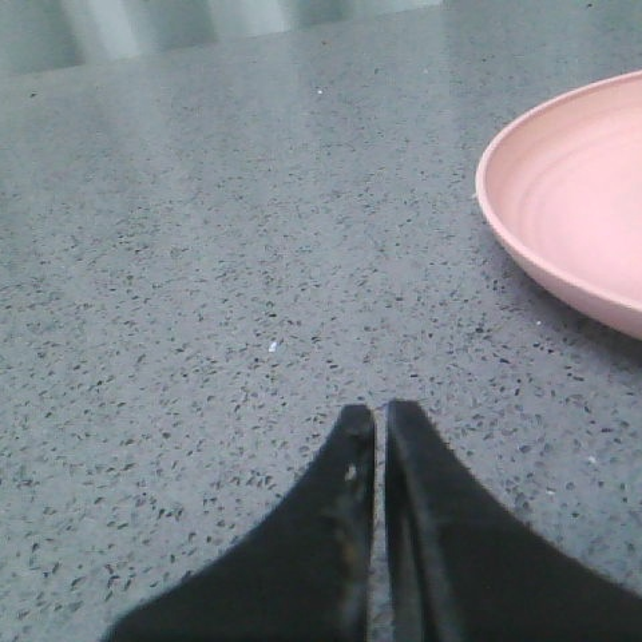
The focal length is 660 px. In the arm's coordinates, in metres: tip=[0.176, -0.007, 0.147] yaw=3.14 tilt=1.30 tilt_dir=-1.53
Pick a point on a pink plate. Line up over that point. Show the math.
Pink plate: pixel (589, 201)
Going straight down, the gripper lands at: (392, 613)
Error right in the picture ≈ 0.084 m
Error up in the picture ≈ 0.163 m
Picture right, in the arm's axes = (cos(yaw), sin(yaw)) = (cos(3.14), sin(3.14)) = (-1.000, 0.002)
Picture up, in the arm's axes = (-sin(yaw), cos(yaw)) = (-0.002, -1.000)
Move = error right * picture right + error up * picture up = 0.084 * (-1.000, 0.002) + 0.163 * (-0.002, -1.000) = (-0.084, -0.163) m
New position = tip + move = (0.176, -0.007) + (-0.084, -0.163) = (0.092, -0.170) m
Length of the move = sqrt((-0.084)^2 + (-0.163)^2) = 0.183 m
Lined up to begin with (within 0.02 m)? 0.183 >= 0.02, so no
